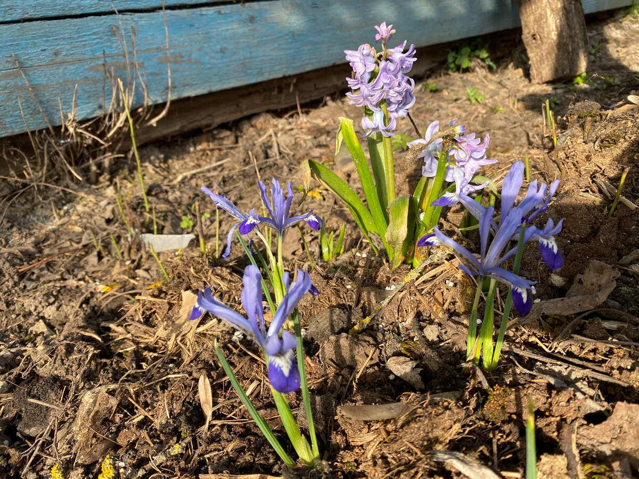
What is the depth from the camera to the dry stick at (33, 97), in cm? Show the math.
Edge pixels: (11, 53), (53, 134)
Actual size parallel to the image plane ≈ 13.0 cm
Size in the image = sqrt((53 - 11)^2 + (134 - 53)^2) = 91 px
Focal length ≈ 510 px
Depth = focal length * actual size / size in the image = 510 * 13.0 / 91 = 72.9 cm
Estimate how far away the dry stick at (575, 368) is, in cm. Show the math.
Edge pixels: (502, 346), (631, 385)
Actual size parallel to the image plane ≈ 12.2 cm
Size in the image = sqrt((631 - 502)^2 + (385 - 346)^2) = 135 px
Depth = focal length * actual size / size in the image = 510 * 12.2 / 135 = 46.1 cm
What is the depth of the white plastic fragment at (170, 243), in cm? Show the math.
Edge pixels: (139, 238), (194, 238)
Actual size parallel to the image plane ≈ 7.8 cm
Size in the image = 194 - 139 = 55 px
Depth = focal length * actual size / size in the image = 510 * 7.8 / 55 = 72.3 cm
